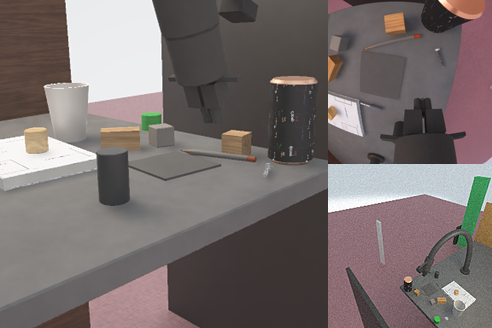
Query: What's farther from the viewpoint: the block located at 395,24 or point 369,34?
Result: point 369,34
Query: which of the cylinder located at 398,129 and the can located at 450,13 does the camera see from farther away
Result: the cylinder
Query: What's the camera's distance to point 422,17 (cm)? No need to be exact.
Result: 15 centimeters
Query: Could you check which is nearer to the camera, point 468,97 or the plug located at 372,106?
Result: the plug located at 372,106
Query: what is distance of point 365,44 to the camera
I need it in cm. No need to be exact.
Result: 19 centimeters
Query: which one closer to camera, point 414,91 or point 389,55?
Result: point 389,55
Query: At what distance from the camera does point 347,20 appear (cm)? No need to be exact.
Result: 16 centimeters
